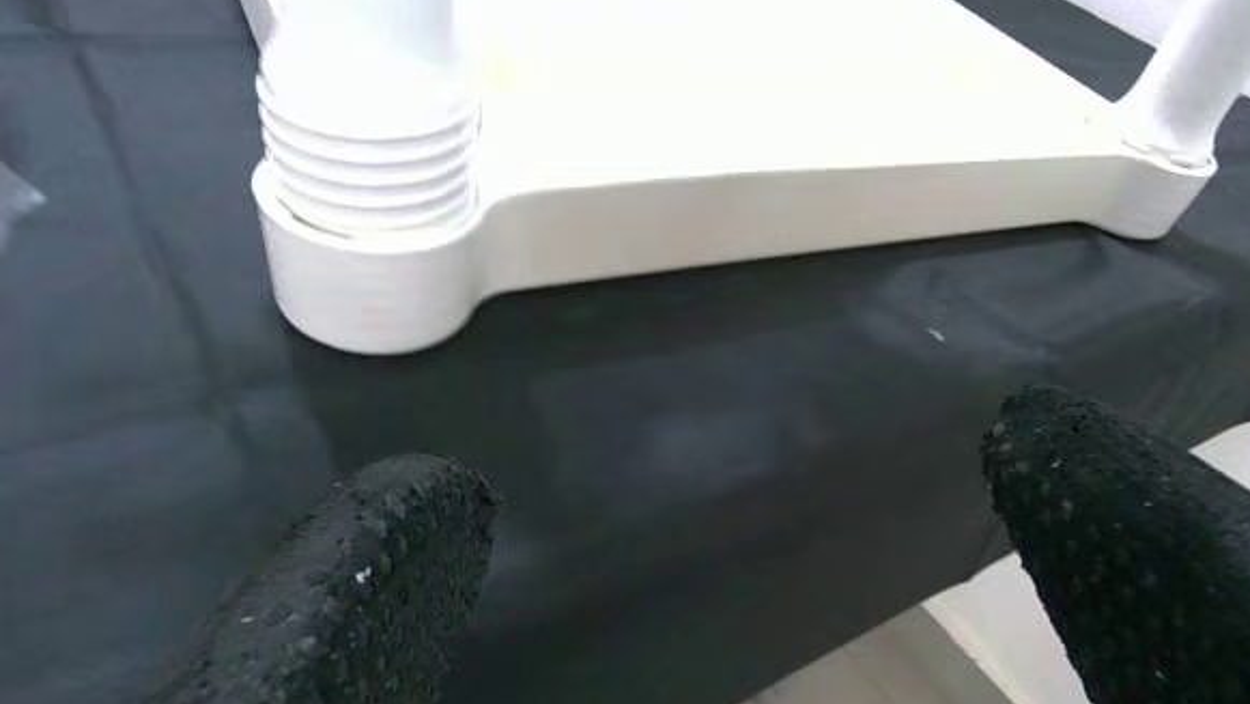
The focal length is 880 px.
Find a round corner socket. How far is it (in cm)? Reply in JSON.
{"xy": [379, 293], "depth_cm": 22.4}
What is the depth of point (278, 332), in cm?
23.6
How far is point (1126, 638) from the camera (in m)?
0.077
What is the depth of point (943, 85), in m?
0.430
